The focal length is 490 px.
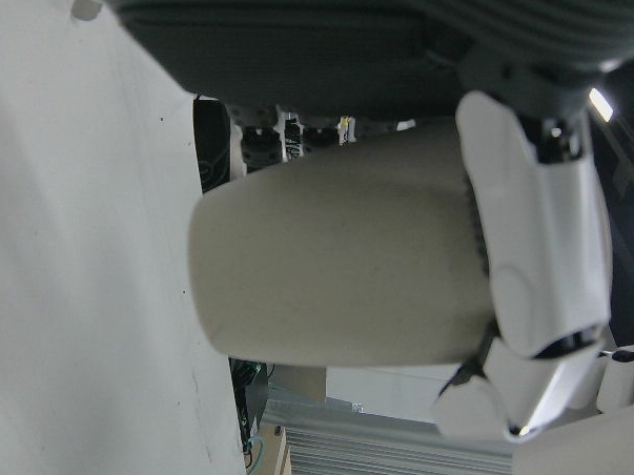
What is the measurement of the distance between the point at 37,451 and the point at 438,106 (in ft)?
1.388

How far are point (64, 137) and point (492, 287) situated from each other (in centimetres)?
37.0

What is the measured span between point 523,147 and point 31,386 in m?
0.402

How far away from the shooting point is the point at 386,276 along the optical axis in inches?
4.23

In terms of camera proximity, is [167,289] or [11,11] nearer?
[11,11]

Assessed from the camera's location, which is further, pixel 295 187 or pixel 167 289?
pixel 167 289

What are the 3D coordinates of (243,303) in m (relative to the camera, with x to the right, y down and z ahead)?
(-0.018, 0.016, 0.121)

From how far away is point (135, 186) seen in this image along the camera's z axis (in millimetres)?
480

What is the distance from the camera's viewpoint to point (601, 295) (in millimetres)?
81

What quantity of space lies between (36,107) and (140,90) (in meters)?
0.145

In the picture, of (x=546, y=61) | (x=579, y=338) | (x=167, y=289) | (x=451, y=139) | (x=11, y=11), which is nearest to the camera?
(x=546, y=61)

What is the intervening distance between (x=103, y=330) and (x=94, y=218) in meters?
0.110

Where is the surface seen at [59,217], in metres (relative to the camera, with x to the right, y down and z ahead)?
(-0.198, -0.016, 0.374)

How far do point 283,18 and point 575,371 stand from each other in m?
0.077

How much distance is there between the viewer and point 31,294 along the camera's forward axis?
354mm

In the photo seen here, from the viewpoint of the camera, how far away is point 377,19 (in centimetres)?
7.1

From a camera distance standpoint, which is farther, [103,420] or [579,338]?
[103,420]

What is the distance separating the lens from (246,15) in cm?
7.3

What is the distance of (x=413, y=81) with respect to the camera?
8.5 centimetres

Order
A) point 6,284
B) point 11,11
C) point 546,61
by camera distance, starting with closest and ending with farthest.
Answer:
1. point 546,61
2. point 11,11
3. point 6,284

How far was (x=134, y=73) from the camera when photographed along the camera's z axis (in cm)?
45.3

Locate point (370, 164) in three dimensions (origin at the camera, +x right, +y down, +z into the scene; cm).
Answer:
(1.3, -1.7, 11.6)

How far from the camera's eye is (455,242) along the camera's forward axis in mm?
105
